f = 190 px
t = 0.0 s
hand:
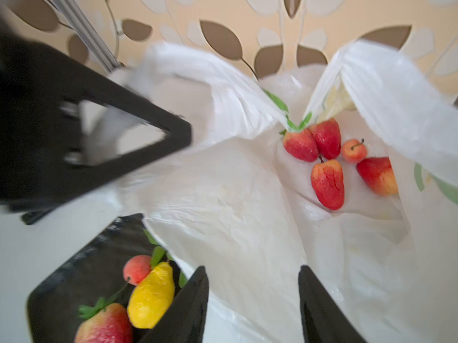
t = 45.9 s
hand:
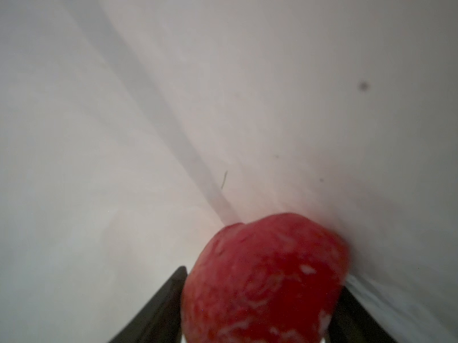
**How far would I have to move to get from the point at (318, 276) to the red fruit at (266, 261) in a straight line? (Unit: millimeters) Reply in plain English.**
Estimated: 19 millimeters.

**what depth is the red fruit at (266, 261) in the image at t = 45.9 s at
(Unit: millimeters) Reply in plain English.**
Looks like 68 millimeters.

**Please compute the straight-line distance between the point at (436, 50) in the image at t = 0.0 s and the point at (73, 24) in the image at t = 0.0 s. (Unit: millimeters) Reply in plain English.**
878 millimeters

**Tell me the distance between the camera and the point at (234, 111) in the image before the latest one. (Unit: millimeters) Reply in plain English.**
The camera is 134 millimeters from the point at (234, 111) in the image before the latest one.

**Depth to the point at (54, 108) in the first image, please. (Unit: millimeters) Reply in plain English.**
Maybe 93 millimeters.

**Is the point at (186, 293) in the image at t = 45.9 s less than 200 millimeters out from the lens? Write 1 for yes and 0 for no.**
1

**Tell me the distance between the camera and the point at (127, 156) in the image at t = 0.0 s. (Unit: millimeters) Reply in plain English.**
116 millimeters, roughly.

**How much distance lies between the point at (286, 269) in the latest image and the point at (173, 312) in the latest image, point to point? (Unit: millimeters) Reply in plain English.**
Estimated: 48 millimeters.

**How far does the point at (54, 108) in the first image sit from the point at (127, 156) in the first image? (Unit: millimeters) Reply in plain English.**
~35 millimeters

